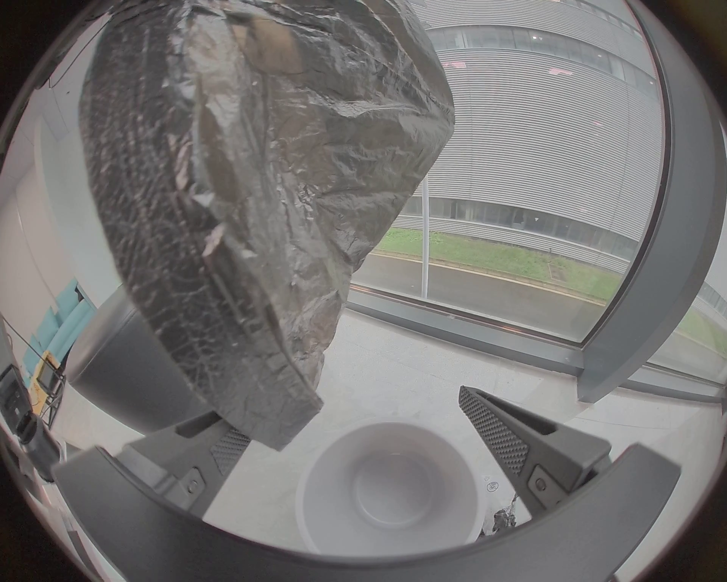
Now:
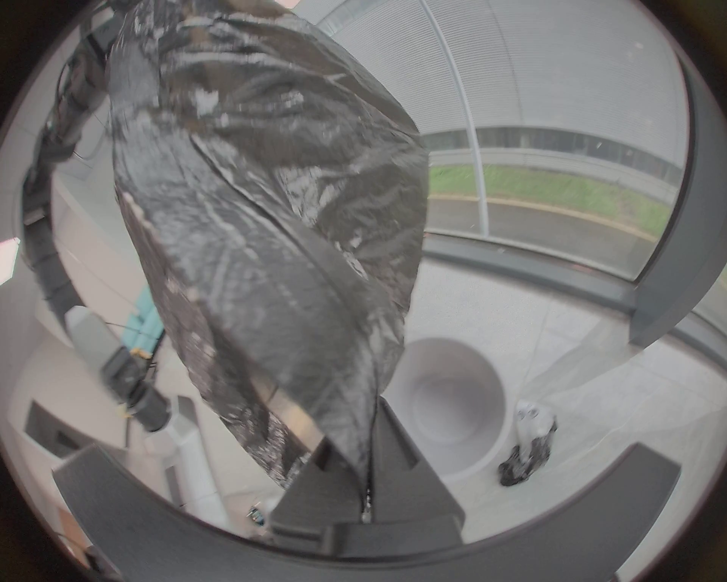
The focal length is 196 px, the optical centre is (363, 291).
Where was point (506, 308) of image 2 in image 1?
[450, 374]
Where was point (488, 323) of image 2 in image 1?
[433, 390]
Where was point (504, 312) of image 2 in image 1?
[449, 378]
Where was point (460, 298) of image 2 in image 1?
[402, 364]
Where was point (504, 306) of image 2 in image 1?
[448, 372]
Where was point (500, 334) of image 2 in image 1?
[447, 402]
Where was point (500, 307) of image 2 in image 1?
[444, 373]
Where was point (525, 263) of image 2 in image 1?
[469, 328]
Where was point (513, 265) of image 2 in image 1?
[457, 331]
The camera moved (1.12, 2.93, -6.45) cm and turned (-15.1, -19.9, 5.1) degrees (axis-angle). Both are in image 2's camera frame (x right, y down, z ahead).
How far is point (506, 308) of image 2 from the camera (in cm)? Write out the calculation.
In image 1: (450, 374)
Lens distortion: too large to triangulate
Depth by eye ≈ 47.9 cm
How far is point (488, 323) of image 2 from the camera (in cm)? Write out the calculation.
In image 1: (433, 390)
Lens distortion: too large to triangulate
Depth by eye ≈ 48.5 cm
